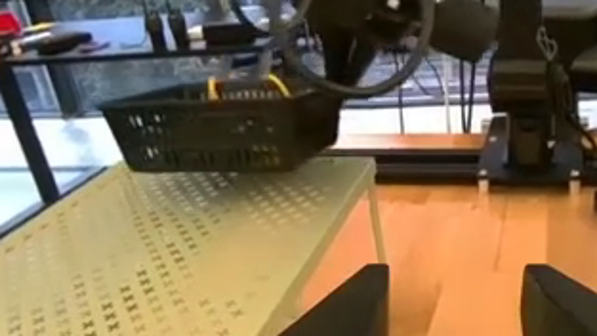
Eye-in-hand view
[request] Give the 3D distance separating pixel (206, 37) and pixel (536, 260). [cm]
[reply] About 174.0 centimeters.
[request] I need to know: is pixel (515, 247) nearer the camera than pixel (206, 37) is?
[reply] yes
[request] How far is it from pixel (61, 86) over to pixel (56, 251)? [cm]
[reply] Approximately 390.8 centimeters.
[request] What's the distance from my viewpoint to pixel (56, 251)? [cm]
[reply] Looks like 42.7 centimeters.
